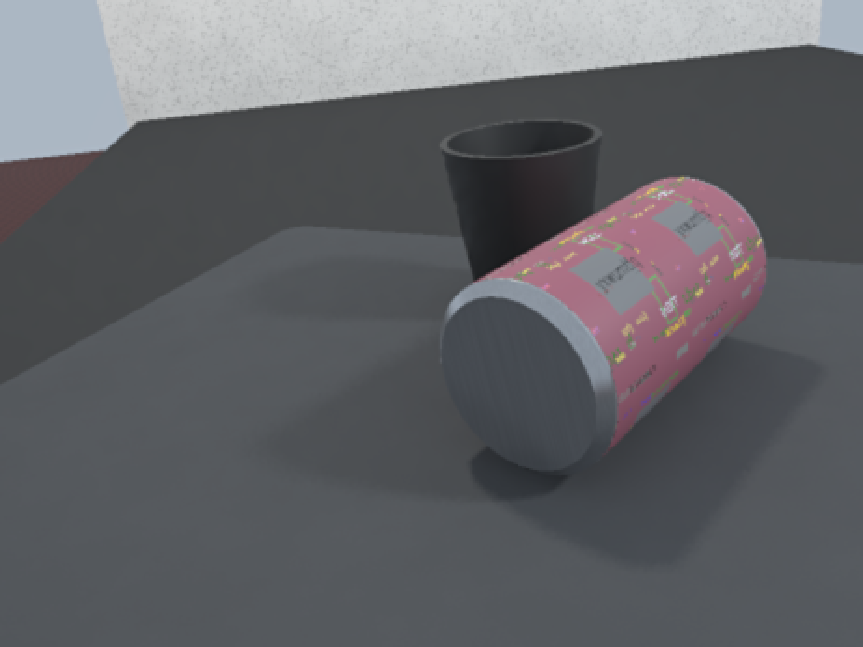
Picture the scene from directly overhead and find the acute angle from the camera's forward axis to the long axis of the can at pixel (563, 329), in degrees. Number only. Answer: 44
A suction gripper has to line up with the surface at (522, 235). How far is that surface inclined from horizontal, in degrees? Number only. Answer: 82
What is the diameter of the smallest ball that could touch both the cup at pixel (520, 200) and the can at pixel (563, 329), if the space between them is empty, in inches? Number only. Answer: 0.5
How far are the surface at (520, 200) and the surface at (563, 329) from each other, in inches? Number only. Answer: 4.6
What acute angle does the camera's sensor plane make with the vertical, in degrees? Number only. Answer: 25
